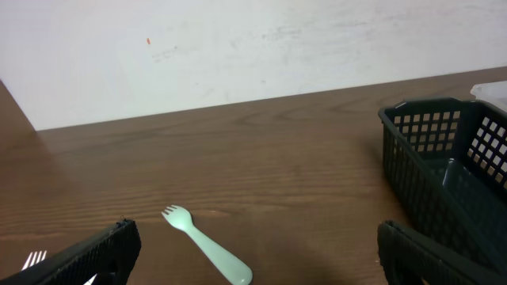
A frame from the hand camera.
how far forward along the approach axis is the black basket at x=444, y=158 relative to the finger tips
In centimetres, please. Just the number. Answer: 23.6
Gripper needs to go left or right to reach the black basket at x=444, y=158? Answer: right
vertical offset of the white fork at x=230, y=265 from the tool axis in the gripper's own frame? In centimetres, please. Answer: down 15.5
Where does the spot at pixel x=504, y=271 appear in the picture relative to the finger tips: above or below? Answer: below
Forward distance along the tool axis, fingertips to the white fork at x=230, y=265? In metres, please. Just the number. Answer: 0.109
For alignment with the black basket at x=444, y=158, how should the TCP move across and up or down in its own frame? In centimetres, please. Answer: right 26.2, down 10.2
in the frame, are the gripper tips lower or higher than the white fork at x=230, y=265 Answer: higher
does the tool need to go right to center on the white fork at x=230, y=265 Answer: no
